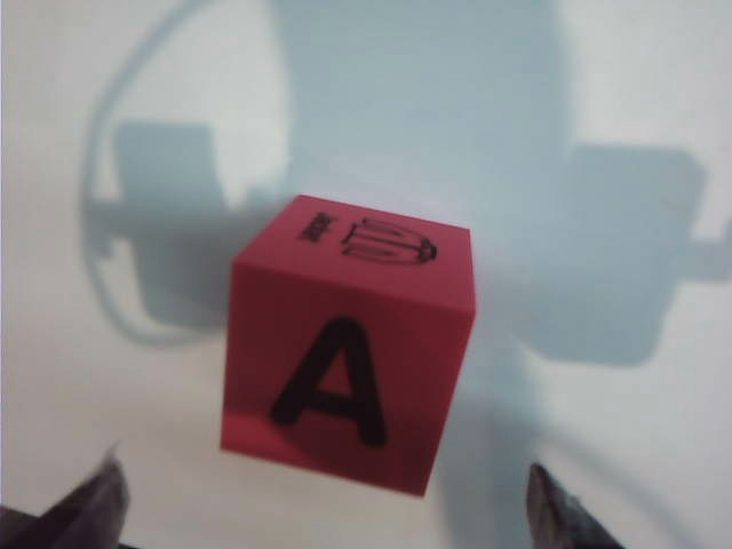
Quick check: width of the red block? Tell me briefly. Just about 0.050 meters.
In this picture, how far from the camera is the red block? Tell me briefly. Somewhere near 0.108 meters.
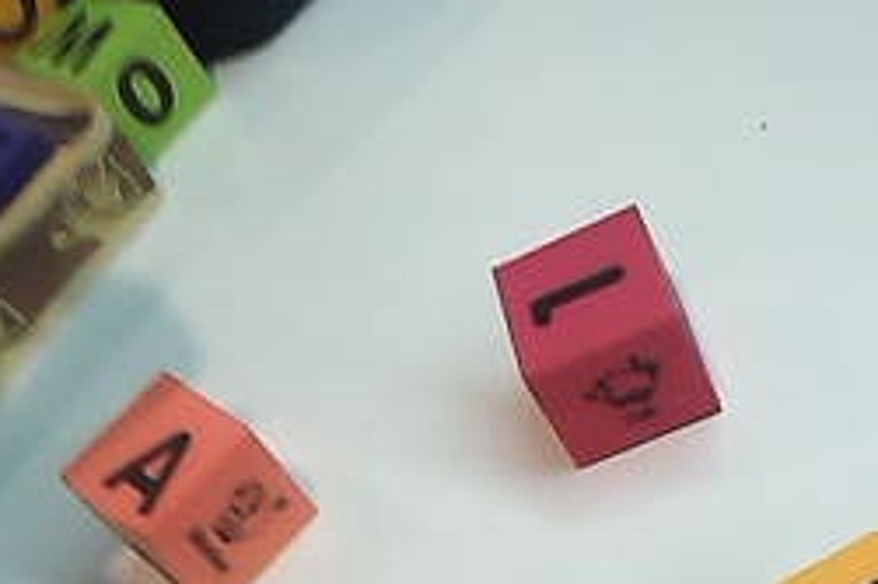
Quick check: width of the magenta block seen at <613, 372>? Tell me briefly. Just about 0.049 meters.
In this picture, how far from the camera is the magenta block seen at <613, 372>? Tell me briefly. Somewhere near 0.477 meters.
